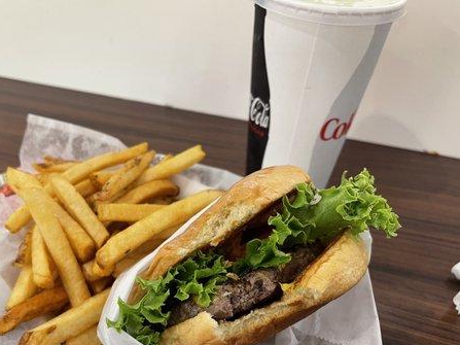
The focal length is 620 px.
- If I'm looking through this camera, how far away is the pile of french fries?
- 0.301 m
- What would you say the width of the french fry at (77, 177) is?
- 0.009 m
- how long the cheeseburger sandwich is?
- 0.121 m
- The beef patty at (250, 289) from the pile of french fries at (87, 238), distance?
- 0.090 m
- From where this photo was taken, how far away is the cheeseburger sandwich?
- 0.262 m
